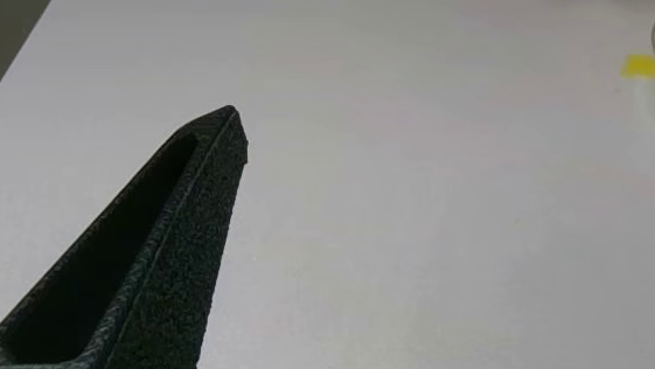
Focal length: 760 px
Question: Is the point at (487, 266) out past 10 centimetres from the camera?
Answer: yes

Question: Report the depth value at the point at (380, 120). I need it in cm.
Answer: about 41.7 centimetres

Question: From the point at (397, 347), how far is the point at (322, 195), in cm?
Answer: about 9.8 centimetres

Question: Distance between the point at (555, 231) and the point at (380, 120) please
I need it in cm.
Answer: about 12.2 centimetres

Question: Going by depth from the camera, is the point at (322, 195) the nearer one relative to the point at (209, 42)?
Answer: yes

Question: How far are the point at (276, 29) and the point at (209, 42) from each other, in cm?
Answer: about 4.2 centimetres

